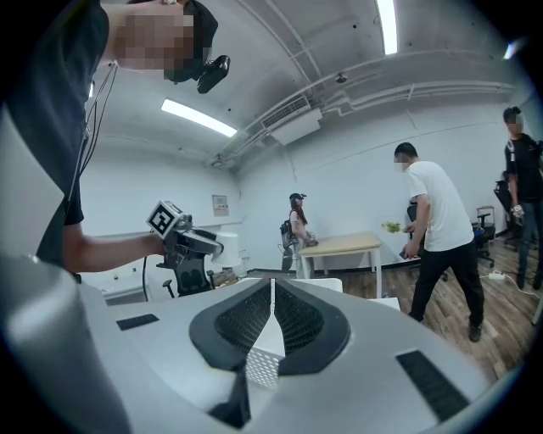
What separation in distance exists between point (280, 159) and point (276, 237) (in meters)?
1.87

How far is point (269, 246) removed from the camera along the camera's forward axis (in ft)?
10.45

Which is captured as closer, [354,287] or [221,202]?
[354,287]

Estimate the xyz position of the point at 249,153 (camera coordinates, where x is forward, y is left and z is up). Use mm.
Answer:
(3286, 608, 1713)

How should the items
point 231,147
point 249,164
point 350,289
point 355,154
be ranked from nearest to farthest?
point 350,289
point 355,154
point 231,147
point 249,164

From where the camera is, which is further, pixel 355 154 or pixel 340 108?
pixel 355 154

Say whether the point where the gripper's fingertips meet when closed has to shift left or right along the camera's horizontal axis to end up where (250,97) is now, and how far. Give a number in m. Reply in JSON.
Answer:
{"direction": "left", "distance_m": 0.380}

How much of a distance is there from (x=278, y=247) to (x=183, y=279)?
2071 millimetres

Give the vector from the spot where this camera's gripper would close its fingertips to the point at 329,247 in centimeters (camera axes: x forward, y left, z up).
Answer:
(143.6, -74.0, -34.9)

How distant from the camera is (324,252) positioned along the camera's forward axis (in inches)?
57.44

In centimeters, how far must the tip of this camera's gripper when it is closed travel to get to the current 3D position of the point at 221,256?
21.7

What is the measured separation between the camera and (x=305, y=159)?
2.57m

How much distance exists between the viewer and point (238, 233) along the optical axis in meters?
3.49

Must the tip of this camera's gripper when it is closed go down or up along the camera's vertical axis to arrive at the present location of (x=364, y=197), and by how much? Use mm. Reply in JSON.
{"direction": "up", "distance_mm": 381}

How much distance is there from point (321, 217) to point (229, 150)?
2693 mm

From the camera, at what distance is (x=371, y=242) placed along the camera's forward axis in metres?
1.25

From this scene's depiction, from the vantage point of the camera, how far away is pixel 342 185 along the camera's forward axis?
2.19 metres

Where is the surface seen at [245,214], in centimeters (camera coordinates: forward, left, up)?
(361.2, 75.5, 4.6)

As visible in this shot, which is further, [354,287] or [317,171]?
[317,171]

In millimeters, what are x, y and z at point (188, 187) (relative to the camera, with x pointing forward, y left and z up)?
(2558, 1865, 645)

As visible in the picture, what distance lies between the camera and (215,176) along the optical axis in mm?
3189

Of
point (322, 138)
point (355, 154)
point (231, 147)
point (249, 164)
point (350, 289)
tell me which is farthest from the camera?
point (249, 164)

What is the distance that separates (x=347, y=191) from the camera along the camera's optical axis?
2.15 metres

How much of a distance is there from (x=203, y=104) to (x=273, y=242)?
320.9 cm

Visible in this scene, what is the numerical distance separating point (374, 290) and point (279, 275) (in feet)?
6.45

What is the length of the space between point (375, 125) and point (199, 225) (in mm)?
4114

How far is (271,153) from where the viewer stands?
9.917 ft
